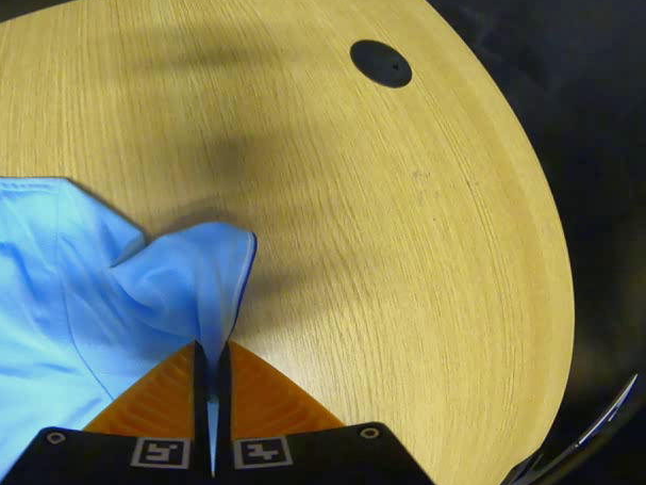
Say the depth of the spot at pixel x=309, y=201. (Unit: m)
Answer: roughly 0.209 meters
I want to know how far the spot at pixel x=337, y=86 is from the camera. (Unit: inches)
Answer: roughly 9.3 inches
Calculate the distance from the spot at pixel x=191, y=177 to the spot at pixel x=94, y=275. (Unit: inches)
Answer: roughly 3.4 inches
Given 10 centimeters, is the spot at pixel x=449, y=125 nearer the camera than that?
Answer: no
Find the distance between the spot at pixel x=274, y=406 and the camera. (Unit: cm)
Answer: roughly 10.0 centimeters
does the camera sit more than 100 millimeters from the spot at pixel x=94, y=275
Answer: yes
